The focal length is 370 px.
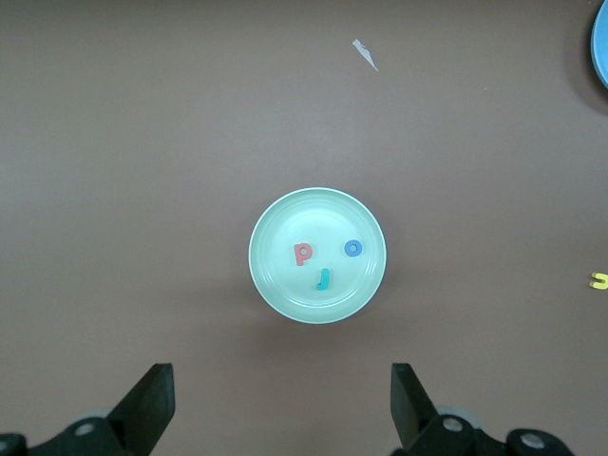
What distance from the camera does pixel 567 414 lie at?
22.45 inches

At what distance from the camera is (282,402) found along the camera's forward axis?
0.57 m

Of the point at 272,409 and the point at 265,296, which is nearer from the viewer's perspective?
the point at 265,296

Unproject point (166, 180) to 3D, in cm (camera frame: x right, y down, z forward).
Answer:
(-20.7, -7.7, 54.2)

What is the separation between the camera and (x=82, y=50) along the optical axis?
20.78 inches

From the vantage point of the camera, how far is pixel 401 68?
0.53m

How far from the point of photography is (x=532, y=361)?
1.850ft

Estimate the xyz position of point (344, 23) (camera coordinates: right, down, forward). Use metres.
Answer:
(0.054, -0.299, 0.524)

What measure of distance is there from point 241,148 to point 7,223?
1.218 ft

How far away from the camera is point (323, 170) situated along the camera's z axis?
54.2 centimetres

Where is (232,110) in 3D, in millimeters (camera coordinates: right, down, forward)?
(-109, -177, 534)

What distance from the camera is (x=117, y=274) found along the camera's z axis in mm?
553

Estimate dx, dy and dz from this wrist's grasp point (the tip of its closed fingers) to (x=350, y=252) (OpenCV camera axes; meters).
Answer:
(0.074, -0.033, 0.379)

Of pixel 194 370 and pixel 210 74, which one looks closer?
pixel 210 74

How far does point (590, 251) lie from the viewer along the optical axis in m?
0.55

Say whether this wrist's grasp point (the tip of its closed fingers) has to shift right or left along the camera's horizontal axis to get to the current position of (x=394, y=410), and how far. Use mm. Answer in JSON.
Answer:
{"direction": "right", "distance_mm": 45}

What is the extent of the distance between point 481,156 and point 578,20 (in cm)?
23.1

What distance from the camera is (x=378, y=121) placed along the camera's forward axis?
1.758 feet

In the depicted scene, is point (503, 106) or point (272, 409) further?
point (272, 409)

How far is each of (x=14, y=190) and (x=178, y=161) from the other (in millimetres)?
250

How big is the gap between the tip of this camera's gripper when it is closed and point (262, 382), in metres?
0.44

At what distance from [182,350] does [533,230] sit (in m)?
0.56

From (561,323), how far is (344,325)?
33.4 cm

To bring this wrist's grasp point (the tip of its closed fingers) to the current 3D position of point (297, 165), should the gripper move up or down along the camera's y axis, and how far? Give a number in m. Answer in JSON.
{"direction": "up", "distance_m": 0.160}

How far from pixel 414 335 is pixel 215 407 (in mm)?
328
